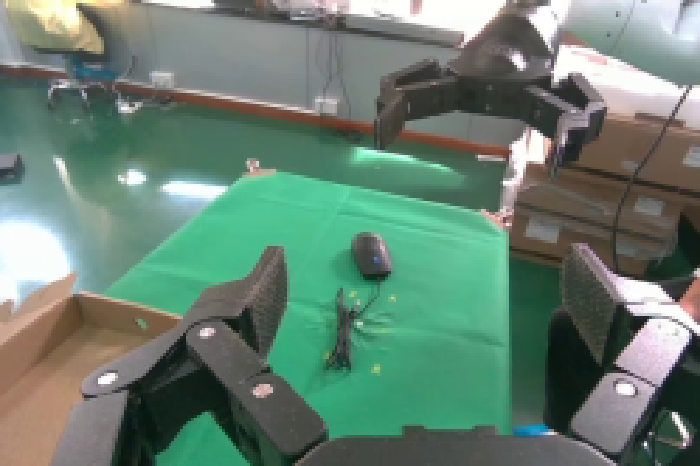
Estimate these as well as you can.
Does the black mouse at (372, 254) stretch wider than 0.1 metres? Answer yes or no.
no
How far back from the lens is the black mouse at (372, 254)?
I'd estimate 0.707 metres.
